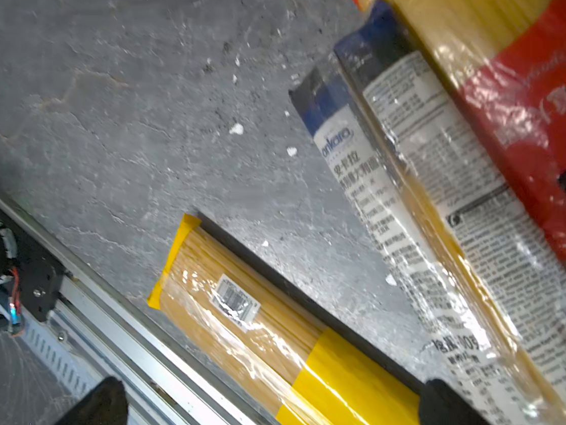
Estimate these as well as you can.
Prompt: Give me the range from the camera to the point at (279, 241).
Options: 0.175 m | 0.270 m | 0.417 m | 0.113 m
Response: 0.270 m

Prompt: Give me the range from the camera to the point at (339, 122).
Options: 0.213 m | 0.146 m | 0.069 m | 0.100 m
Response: 0.213 m

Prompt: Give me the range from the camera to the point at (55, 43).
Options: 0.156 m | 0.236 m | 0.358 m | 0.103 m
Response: 0.358 m

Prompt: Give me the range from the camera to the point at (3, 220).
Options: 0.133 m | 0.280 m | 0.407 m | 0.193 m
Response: 0.407 m

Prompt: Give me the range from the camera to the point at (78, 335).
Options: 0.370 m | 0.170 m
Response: 0.370 m

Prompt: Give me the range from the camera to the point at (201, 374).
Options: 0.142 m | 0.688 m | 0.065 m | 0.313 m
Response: 0.313 m

